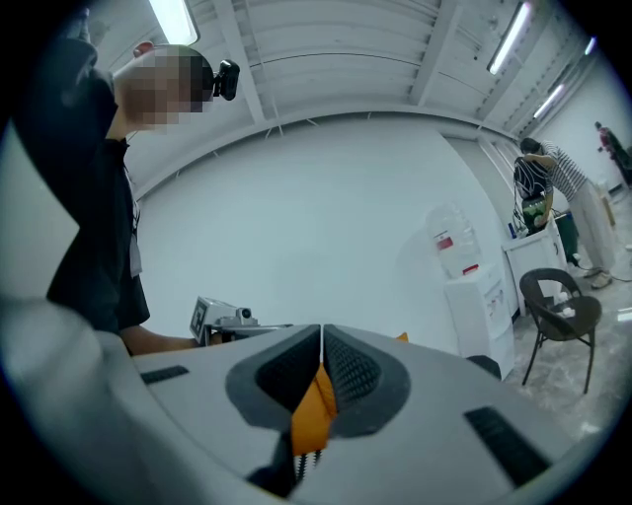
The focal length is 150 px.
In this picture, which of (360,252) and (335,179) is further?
(335,179)

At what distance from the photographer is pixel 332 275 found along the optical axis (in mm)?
921

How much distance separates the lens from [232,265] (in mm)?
960

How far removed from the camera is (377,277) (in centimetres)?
90.4

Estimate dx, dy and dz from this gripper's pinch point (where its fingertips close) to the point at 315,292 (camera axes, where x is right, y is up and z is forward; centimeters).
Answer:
(-2.9, -19.6, 79.1)

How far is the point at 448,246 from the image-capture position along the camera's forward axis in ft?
2.436

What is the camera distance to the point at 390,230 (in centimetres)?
98.5

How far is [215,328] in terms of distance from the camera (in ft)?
0.566

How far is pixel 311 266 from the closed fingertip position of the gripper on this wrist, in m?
0.837

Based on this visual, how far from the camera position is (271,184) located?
1125mm

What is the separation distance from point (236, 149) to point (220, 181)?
460 mm

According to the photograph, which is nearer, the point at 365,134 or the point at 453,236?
the point at 453,236

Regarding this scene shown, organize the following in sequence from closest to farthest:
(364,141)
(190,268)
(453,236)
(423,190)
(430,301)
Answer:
(453,236), (430,301), (190,268), (423,190), (364,141)

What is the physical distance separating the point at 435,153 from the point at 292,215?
5.543 ft

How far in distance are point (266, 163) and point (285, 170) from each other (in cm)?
23.4

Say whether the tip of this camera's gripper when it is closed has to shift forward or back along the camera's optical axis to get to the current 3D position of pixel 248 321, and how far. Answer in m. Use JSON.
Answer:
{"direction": "forward", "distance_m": 0.122}

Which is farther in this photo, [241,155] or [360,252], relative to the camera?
[241,155]

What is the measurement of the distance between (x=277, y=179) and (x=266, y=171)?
16.5 centimetres

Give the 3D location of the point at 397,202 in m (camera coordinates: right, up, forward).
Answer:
(0.587, 0.383, 1.044)

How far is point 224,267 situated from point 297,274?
21.59 inches

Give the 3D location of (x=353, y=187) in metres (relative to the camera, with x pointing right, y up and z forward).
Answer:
(0.246, 0.501, 1.088)

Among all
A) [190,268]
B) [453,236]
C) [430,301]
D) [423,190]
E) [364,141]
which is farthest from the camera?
[364,141]

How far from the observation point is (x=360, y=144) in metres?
1.226

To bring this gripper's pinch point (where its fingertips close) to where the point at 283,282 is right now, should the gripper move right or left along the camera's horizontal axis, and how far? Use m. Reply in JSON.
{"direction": "left", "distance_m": 0.231}

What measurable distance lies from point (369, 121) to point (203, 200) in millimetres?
1953

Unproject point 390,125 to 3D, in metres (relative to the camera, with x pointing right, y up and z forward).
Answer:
(0.806, 1.477, 1.326)

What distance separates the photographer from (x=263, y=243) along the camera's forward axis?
39.16 inches
